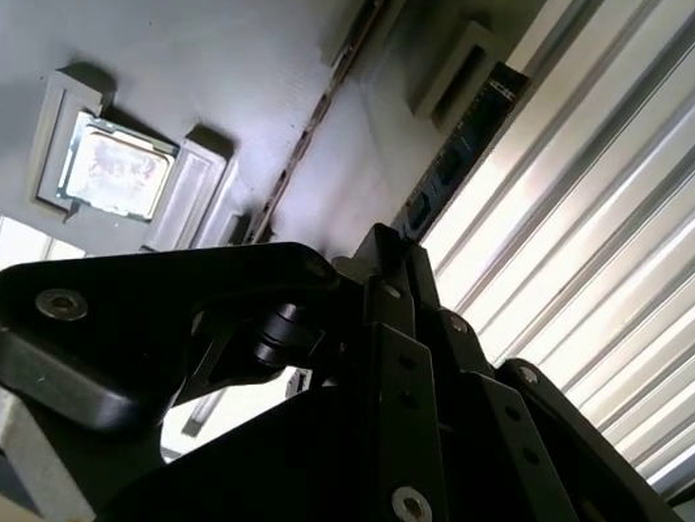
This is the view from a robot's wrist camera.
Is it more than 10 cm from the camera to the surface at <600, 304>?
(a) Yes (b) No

a

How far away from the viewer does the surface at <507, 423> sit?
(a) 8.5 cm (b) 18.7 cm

a

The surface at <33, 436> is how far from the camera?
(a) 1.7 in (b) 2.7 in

b

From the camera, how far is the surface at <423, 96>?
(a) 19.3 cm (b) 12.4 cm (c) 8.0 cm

a

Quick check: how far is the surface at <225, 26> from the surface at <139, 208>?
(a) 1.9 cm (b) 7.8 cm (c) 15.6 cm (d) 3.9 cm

b

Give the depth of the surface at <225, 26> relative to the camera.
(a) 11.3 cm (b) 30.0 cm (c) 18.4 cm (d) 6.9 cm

c

